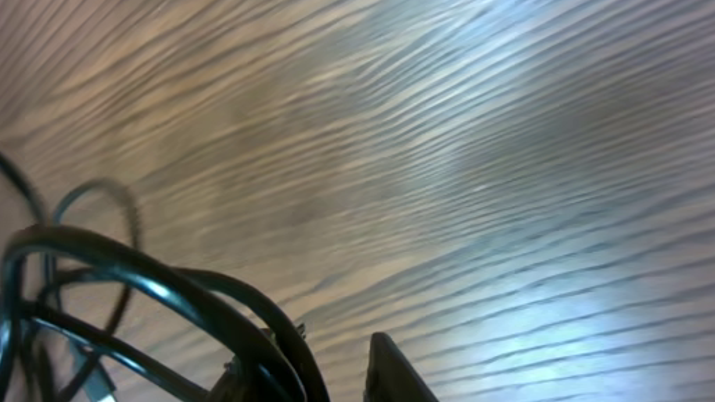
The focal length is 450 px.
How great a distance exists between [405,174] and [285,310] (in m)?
0.111

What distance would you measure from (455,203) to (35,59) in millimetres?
269

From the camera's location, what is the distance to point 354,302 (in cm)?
24.1

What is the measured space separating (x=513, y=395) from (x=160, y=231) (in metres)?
0.218

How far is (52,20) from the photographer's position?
0.253 m

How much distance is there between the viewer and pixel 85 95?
262 millimetres

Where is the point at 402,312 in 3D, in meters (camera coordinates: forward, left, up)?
(0.232, -0.023, -0.056)

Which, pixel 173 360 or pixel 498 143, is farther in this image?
pixel 173 360

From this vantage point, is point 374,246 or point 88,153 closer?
point 374,246

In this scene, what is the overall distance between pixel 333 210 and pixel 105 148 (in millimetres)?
155

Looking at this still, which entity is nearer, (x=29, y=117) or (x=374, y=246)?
(x=374, y=246)

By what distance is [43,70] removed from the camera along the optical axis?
0.268 meters

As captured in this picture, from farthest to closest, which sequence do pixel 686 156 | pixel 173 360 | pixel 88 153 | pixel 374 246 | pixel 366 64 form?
pixel 173 360 → pixel 88 153 → pixel 374 246 → pixel 366 64 → pixel 686 156

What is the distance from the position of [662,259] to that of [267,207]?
17.9cm

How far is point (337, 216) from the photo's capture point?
228 mm

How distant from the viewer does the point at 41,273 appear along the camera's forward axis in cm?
32.7

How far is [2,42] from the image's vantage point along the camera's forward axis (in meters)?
0.273

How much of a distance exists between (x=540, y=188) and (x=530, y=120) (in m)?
0.029

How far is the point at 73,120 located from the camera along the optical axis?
27.2 centimetres

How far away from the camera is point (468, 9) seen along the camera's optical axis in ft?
0.583

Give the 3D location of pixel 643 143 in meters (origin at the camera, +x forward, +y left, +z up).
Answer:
(0.172, -0.106, 0.021)

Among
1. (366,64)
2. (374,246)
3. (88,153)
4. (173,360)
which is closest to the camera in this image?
(366,64)

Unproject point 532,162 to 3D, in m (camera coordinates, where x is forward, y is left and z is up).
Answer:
(0.188, -0.071, 0.016)
